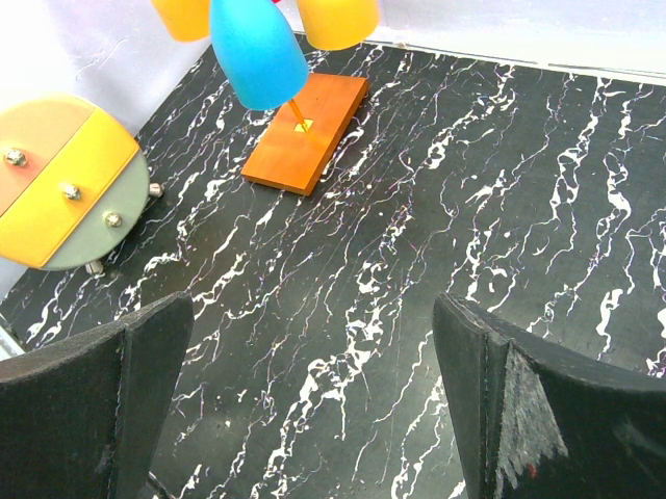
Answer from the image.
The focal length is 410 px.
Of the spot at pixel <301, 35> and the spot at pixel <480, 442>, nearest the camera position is the spot at pixel <480, 442>.
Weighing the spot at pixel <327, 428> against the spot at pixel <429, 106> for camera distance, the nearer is the spot at pixel <327, 428>.
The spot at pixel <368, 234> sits 52.5 centimetres from the camera.
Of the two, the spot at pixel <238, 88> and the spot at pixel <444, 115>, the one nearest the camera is the spot at pixel <238, 88>.
